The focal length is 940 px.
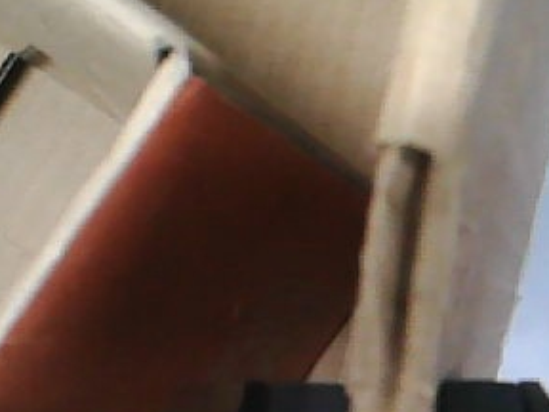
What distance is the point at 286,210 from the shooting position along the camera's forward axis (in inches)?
7.66

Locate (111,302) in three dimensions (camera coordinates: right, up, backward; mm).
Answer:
(-25, -15, -153)

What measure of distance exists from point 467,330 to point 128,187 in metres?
0.058

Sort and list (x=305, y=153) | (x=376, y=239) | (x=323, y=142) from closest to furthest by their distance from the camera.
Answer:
(x=376, y=239) → (x=305, y=153) → (x=323, y=142)

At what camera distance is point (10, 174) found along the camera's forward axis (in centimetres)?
30.8

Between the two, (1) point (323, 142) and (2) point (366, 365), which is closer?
(2) point (366, 365)

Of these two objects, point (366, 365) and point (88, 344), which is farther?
point (88, 344)

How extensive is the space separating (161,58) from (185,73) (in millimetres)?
15

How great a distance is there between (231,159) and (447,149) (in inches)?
3.03

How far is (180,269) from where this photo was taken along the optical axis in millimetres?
166

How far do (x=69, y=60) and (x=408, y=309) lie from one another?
0.602ft

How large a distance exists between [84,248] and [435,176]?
70 mm

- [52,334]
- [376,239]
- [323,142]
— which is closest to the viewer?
[376,239]

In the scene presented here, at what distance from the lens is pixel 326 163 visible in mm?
206

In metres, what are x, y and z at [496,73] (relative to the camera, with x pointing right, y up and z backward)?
(0.025, 0.015, -0.103)

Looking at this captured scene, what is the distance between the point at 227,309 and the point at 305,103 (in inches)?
3.93

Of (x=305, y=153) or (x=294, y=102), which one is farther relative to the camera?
(x=294, y=102)

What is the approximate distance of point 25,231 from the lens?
0.301m

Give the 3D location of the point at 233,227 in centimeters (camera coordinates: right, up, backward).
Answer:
(-0.7, -0.4, -17.5)

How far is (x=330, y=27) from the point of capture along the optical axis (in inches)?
11.06

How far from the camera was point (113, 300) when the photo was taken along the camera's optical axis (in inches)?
6.01

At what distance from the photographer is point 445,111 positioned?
89 millimetres

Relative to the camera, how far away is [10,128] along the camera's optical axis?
1.026 feet
